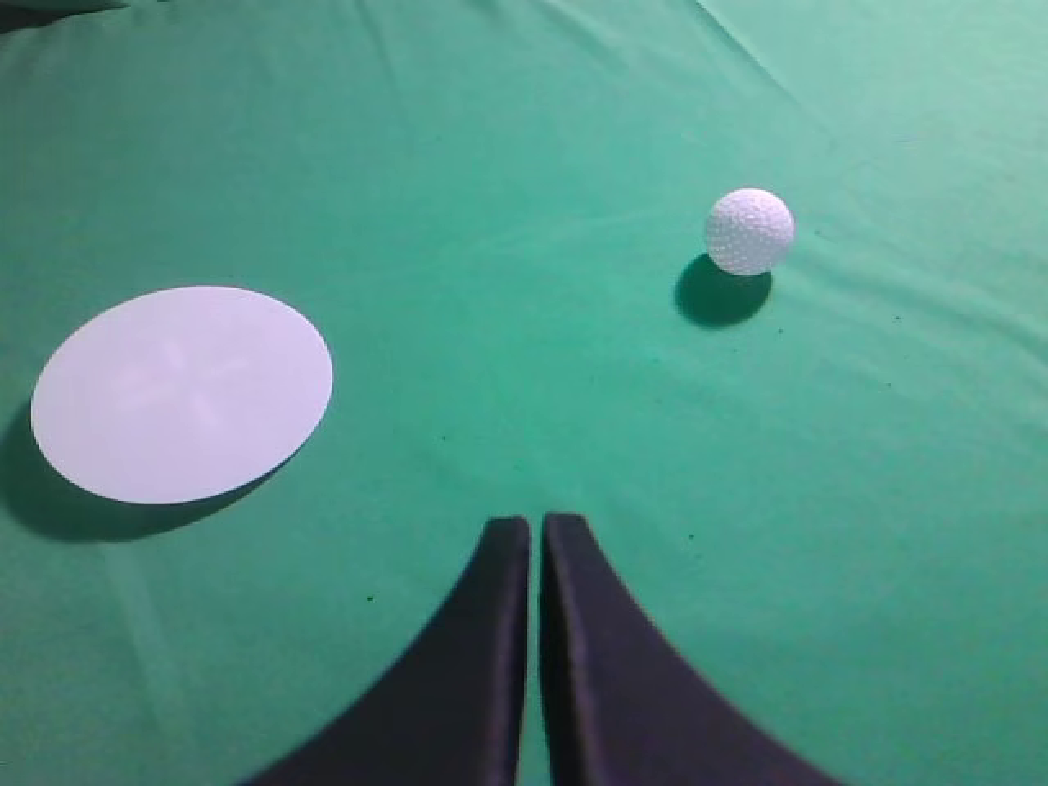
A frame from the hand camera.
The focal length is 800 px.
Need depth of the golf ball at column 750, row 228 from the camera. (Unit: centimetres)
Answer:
36
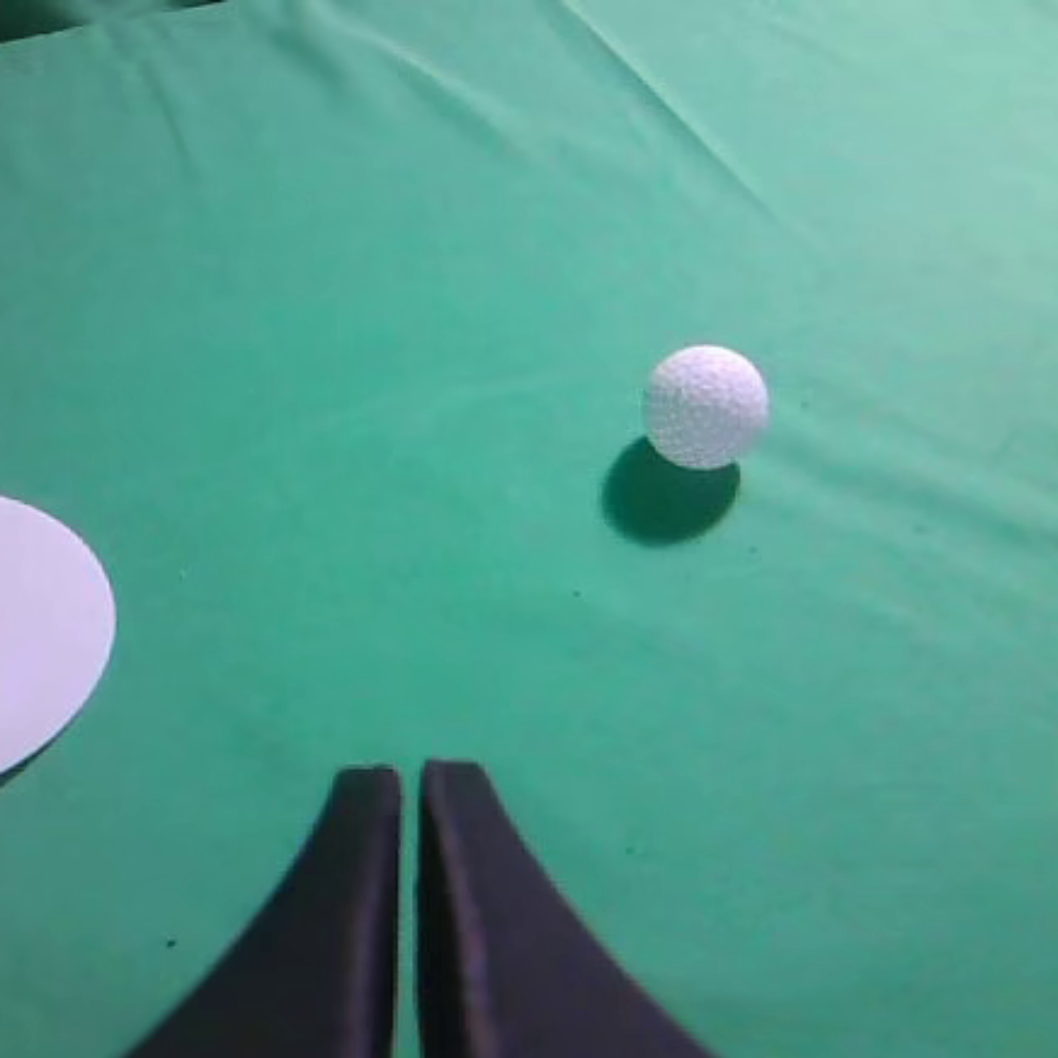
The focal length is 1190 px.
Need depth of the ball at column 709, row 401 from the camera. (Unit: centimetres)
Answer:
37
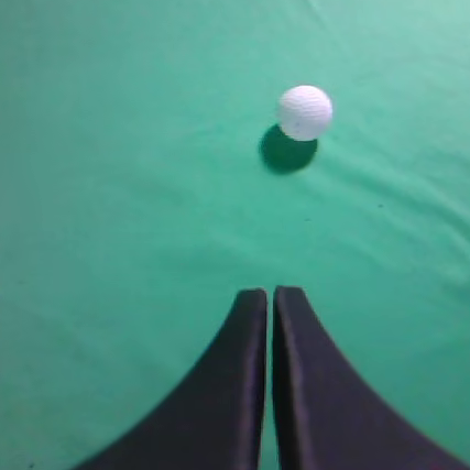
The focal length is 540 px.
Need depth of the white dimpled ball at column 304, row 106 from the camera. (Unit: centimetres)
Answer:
37
